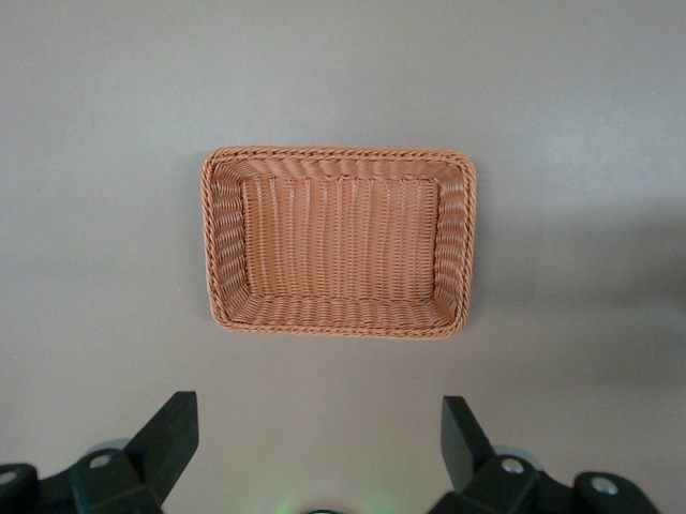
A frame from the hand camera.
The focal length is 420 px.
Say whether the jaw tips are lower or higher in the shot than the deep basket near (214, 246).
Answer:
The jaw tips are lower in the shot.
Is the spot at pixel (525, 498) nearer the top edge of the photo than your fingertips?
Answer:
No.
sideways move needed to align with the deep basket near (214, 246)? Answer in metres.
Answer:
Should be 0.163 m to the left.
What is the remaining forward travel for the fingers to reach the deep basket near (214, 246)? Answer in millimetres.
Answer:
About 387 mm along the axis.
